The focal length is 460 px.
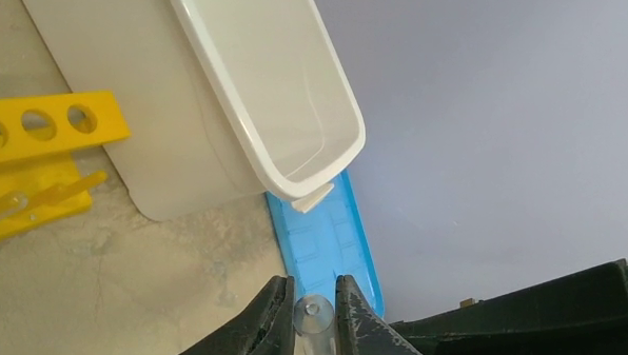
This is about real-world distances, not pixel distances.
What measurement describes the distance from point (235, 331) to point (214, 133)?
292mm

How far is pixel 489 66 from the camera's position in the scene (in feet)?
2.330

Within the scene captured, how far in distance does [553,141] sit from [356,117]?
35.4 cm

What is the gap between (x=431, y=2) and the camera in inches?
28.86

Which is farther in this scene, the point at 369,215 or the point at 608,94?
the point at 369,215

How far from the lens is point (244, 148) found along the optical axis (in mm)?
350

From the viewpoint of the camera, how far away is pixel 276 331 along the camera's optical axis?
0.336ft

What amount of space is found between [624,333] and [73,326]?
1.258 feet

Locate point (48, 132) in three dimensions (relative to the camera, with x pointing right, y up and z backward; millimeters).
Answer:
(-179, 30, -317)

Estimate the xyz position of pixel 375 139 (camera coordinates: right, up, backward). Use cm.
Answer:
(11.1, 6.7, -81.9)

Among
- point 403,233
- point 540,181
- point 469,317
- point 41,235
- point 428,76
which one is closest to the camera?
point 469,317

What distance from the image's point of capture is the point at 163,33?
358 mm

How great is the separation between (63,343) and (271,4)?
15.95 inches

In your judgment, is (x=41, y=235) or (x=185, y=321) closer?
(x=41, y=235)

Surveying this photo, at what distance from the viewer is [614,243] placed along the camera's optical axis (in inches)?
26.43

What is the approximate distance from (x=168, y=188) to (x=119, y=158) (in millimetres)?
58

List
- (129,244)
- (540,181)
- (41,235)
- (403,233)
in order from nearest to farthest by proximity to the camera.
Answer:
(41,235) < (129,244) < (540,181) < (403,233)

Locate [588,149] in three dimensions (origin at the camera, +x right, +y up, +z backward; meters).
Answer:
(0.416, 0.043, -0.666)

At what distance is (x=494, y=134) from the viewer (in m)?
0.724

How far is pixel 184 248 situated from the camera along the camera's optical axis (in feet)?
1.619

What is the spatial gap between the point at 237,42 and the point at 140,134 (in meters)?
0.211

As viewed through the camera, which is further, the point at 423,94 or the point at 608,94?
the point at 423,94

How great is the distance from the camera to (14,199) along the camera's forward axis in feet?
0.933
